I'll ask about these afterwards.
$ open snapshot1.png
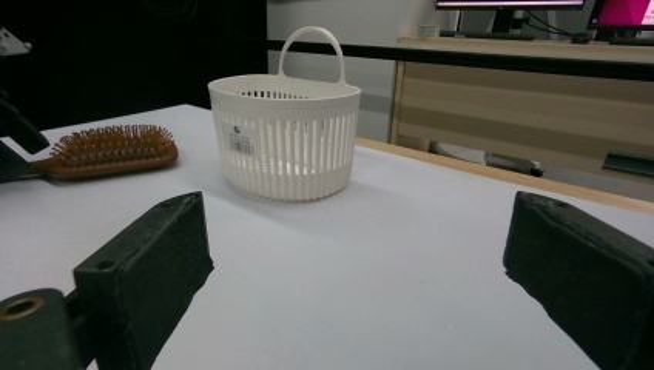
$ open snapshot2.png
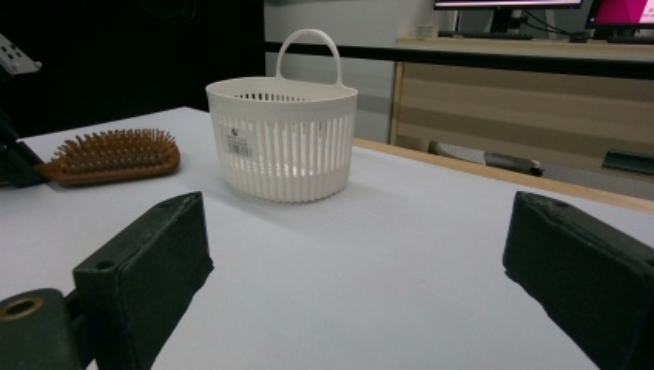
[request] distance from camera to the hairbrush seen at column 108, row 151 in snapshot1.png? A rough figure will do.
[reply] 15 inches.
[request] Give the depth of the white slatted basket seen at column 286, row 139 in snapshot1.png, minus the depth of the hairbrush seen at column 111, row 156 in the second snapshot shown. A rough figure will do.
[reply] -3 inches.
